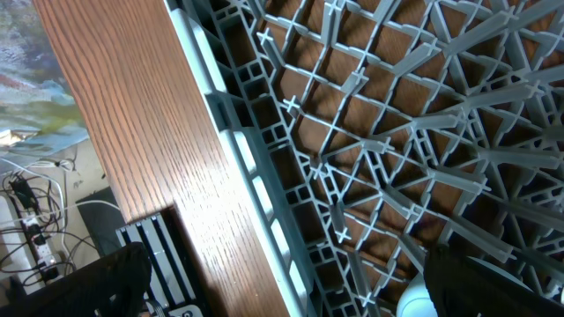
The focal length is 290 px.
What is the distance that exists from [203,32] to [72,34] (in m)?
0.198

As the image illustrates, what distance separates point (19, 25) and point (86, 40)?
310 mm

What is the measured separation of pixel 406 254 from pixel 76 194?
1481 millimetres

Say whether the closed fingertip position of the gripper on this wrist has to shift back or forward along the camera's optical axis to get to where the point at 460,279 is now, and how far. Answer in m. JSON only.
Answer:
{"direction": "back", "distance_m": 0.021}

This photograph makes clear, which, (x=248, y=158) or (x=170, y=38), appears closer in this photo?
(x=248, y=158)

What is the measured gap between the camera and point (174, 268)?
1.060 ft

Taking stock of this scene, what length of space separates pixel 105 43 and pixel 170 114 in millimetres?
113

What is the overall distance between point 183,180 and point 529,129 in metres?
0.360

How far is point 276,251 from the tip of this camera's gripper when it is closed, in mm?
133

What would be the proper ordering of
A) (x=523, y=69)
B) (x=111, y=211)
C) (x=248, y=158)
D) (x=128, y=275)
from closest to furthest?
(x=128, y=275)
(x=248, y=158)
(x=523, y=69)
(x=111, y=211)

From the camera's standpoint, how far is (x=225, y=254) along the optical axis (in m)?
0.332

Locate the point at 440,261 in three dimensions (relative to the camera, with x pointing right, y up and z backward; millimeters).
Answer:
(47, -31, -85)

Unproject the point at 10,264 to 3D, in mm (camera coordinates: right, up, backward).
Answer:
(-1311, -503, -1357)

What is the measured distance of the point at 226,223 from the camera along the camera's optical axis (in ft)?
1.077

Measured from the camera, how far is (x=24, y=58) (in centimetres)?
58.1

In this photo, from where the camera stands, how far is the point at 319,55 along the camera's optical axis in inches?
11.48

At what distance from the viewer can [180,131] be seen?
32.5 cm

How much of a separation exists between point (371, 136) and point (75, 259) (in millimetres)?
1574

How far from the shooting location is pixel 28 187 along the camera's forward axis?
132.3cm

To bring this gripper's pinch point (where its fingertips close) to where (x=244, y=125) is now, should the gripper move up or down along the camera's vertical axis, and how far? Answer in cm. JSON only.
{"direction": "up", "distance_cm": 6.8}

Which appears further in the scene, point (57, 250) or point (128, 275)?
point (57, 250)

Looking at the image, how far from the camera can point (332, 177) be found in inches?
11.56

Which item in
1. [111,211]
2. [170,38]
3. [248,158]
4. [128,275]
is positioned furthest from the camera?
[111,211]

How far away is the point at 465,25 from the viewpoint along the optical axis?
0.266 metres

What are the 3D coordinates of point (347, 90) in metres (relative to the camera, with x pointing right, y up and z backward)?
(0.063, 0.069, -0.284)

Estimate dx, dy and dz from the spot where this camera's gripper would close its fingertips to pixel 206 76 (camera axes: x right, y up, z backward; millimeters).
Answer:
(-57, 96, -120)

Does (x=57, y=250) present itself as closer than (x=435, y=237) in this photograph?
No
